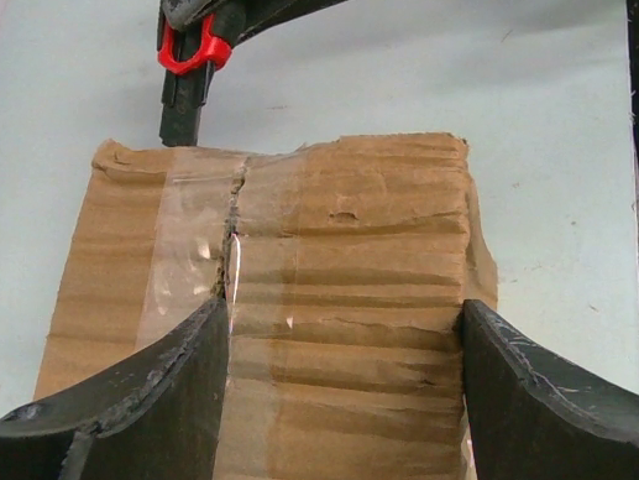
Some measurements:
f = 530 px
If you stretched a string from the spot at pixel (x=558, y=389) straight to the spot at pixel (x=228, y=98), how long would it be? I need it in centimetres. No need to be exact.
Looks like 45 cm.
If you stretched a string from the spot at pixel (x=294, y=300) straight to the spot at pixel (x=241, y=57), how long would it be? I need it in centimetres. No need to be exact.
Looks like 40 cm.
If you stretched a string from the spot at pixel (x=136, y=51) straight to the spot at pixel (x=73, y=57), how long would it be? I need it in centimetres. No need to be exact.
Looks like 10 cm.
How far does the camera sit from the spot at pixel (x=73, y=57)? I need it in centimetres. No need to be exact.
Around 61 cm.
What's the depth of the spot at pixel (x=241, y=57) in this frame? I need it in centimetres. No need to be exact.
Its depth is about 50 cm.
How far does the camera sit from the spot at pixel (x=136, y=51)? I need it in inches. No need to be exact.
I'd estimate 22 in.
